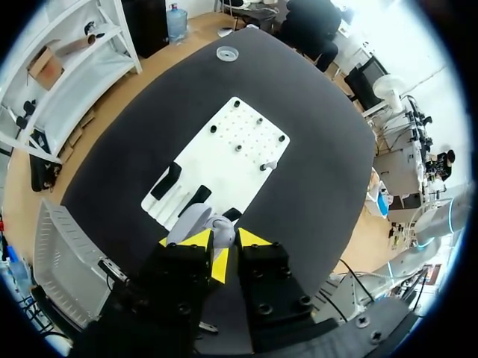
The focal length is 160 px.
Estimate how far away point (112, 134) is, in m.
0.266
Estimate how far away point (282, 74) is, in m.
0.371
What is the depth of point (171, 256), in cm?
7.4
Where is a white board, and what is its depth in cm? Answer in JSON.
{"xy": [211, 162], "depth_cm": 28.8}
